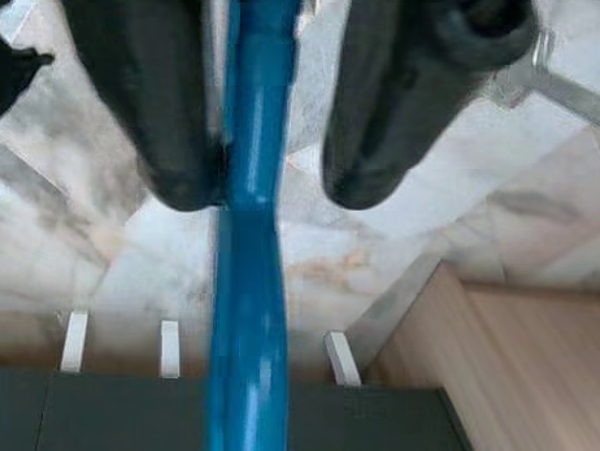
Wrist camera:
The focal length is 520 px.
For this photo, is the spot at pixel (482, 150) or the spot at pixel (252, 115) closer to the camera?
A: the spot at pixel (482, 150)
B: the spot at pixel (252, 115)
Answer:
B
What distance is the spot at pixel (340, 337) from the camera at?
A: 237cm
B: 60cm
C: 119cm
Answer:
C
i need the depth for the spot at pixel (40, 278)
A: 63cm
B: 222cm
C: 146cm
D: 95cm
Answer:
D
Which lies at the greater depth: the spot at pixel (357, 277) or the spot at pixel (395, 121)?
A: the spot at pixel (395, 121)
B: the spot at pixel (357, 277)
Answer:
B
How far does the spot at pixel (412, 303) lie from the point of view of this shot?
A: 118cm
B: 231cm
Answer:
A
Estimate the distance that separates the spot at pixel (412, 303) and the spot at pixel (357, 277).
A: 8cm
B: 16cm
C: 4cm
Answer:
B
